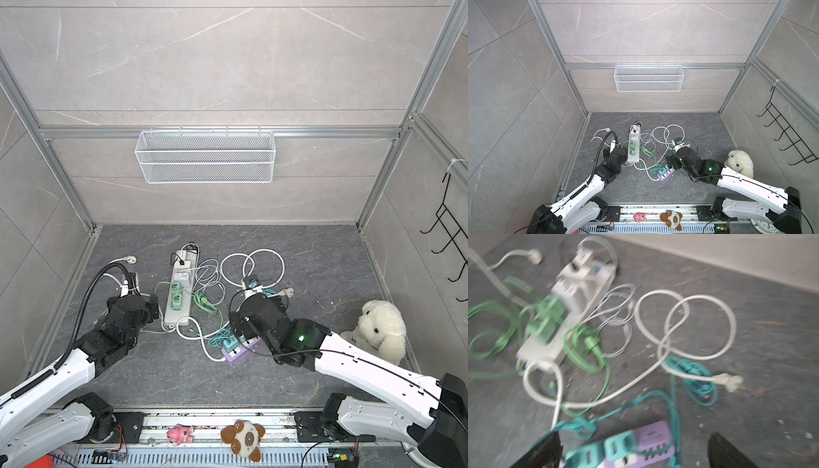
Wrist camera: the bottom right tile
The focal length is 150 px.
Give the depth of the purple strip near (654,435) relative to the camera. I need it in metres. Round it.
Answer:
0.25 m
is the purple strip near (654,435) left of the jaws
Answer:
no
